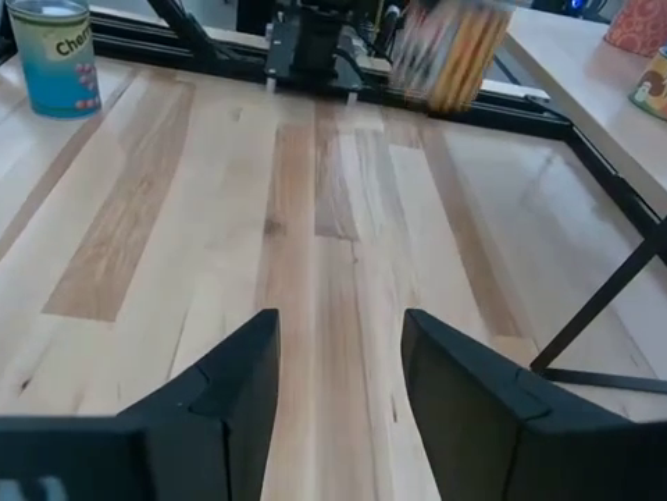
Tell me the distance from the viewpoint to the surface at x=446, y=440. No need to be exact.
~8 centimetres

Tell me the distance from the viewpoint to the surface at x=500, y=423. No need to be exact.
~7 centimetres

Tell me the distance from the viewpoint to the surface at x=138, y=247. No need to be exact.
~33 centimetres

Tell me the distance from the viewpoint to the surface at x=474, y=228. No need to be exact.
~45 centimetres

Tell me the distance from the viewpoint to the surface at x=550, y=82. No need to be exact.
~36 centimetres

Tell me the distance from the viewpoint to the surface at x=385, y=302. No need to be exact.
~35 centimetres

